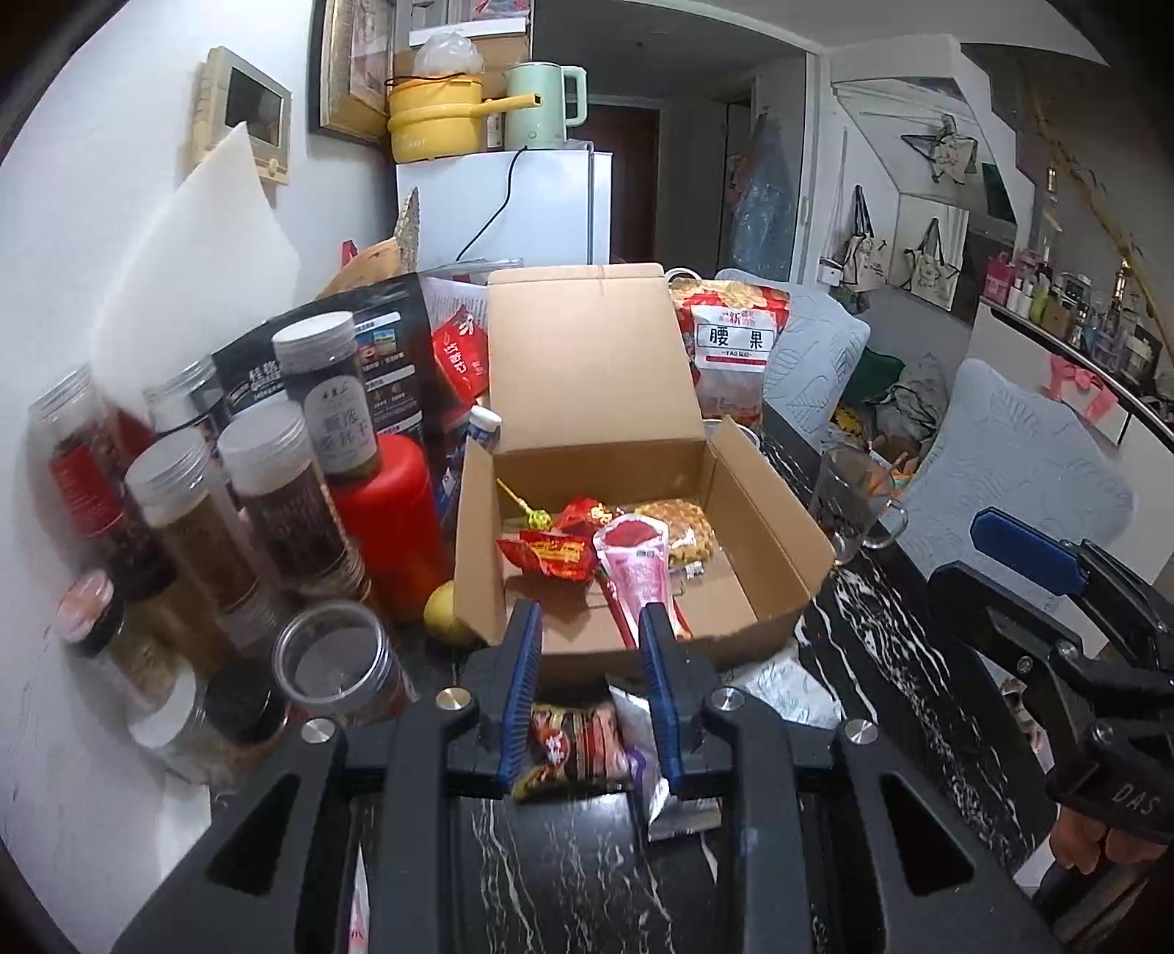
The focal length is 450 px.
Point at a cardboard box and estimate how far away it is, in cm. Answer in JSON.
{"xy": [593, 395], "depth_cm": 47.9}
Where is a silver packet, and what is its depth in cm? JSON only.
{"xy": [670, 816], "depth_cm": 21.9}
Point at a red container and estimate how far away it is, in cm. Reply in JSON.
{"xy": [389, 511], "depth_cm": 31.4}
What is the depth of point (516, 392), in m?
0.47
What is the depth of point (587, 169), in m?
0.86
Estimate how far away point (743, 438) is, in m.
0.43
